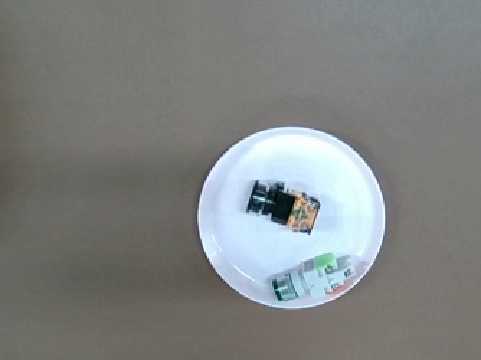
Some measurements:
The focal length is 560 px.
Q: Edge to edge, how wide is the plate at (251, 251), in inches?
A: 7.3
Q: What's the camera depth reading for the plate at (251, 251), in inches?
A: 22.5
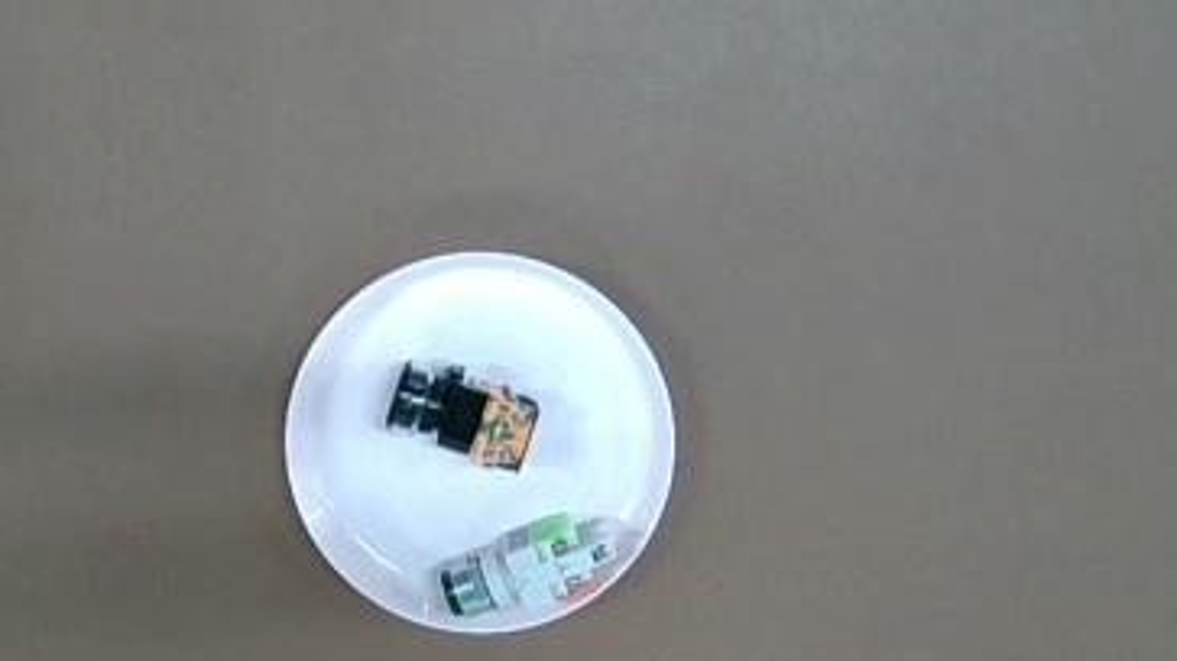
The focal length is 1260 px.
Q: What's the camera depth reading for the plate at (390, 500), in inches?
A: 24.1
